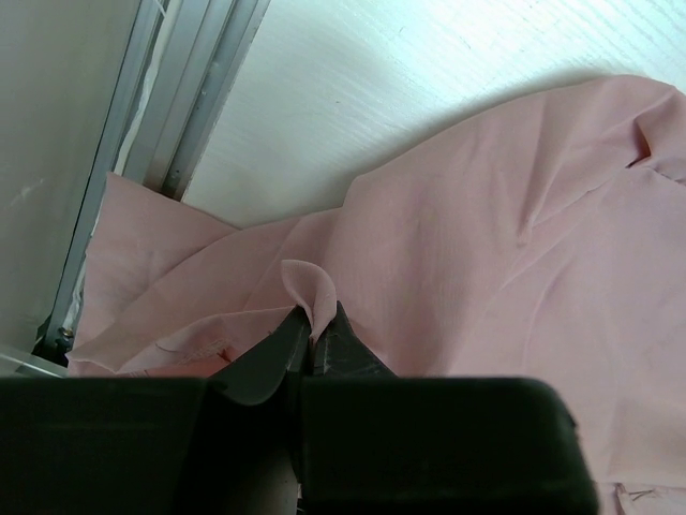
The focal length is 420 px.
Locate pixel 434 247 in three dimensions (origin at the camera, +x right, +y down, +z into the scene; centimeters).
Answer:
(4.8, -0.7, 20.4)

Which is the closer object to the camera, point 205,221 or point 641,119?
point 641,119

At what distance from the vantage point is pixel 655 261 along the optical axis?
236 mm

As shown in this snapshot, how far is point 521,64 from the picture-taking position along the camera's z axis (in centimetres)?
18.7

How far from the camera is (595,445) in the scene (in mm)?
283

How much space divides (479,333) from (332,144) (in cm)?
13.1

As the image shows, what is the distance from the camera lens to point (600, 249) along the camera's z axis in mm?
230

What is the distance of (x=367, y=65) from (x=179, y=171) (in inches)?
4.80

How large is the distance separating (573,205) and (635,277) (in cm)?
7.1

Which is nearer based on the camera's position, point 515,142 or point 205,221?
point 515,142

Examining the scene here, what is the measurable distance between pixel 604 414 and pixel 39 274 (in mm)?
399

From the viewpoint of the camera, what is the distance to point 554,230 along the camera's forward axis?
0.703ft

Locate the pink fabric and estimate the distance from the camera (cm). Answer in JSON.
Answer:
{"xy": [515, 237], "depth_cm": 20.5}

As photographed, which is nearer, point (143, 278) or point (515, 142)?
point (515, 142)

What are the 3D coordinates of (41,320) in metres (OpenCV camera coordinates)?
(-0.236, 0.047, 0.335)

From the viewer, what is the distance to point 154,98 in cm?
23.5

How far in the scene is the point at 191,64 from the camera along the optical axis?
0.697ft

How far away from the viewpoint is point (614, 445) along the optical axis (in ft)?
0.941

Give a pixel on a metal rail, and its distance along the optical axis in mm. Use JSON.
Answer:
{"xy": [183, 97], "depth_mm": 223}
